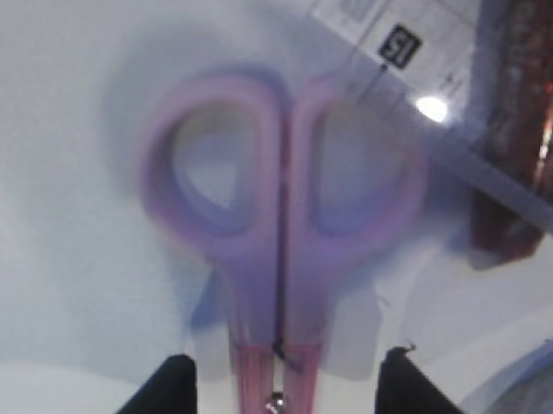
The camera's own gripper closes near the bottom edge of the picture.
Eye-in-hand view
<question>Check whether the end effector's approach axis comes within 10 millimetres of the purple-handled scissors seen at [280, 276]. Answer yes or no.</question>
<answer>No.</answer>
